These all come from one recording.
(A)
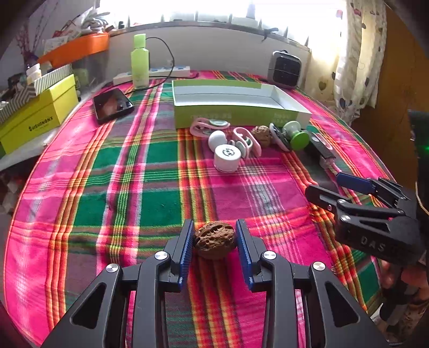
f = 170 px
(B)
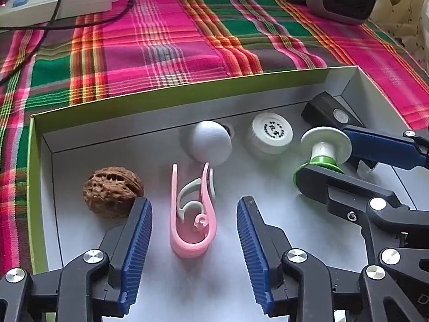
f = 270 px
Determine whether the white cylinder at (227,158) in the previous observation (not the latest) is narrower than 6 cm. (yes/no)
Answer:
Yes.
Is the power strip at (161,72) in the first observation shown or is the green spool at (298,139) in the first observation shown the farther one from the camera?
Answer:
The power strip.
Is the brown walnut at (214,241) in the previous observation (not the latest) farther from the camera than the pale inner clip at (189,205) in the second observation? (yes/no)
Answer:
No.
